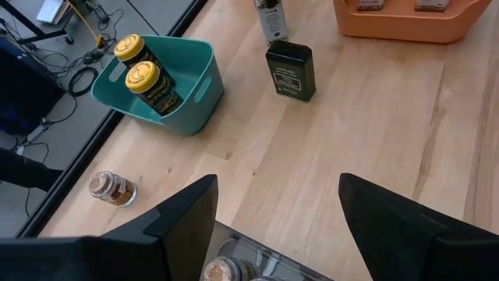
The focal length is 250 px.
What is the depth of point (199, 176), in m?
0.375
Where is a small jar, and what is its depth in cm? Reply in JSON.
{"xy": [111, 188], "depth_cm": 35.4}
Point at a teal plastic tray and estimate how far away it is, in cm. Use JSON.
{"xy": [184, 55], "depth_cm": 44.0}
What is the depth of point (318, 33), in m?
0.441
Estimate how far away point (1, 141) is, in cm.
208.6
